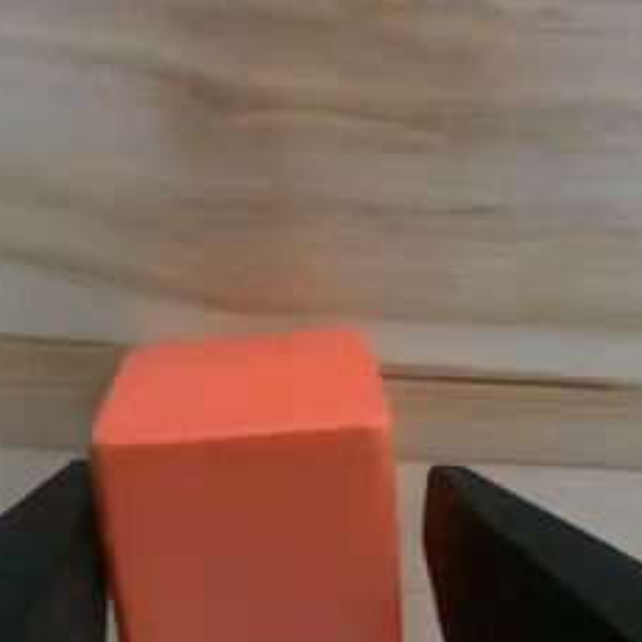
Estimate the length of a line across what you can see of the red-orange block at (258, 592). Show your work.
Actual size ~ 2.9 cm
Edge pixels: (116, 600), (398, 586)
Size in the image = sqrt((398 - 116)**2 + (600 - 586)**2) = 282 px
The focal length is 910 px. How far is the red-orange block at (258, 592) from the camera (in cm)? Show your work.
Distance from the camera = focal length * actual size / size in the image = 910 * 2.9 / 282 = 9.4 cm
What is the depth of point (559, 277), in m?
0.11
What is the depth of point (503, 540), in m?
0.08
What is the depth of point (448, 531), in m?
0.10
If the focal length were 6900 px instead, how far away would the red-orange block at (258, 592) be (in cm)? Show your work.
Distance from the camera = focal length * actual size / size in the image = 6900 * 2.9 / 282 = 71.0 cm
